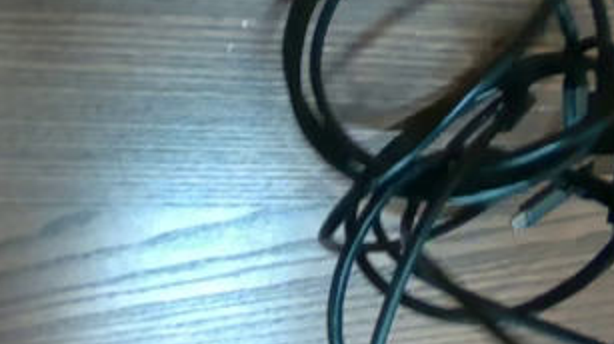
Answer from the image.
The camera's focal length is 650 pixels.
[request] What's the spatial distance between the point at (129, 65) and the point at (79, 183)?
1: 2.7 cm
2: 5.5 cm
[reply] 2: 5.5 cm
[request] Can you tell how far the point at (99, 77) is from the camera?
1: 23.8 cm
2: 33.7 cm
[reply] 1: 23.8 cm
[request] Tell me the distance between the point at (385, 149) and the point at (99, 77).
1: 11.4 cm
2: 5.8 cm
[reply] 1: 11.4 cm
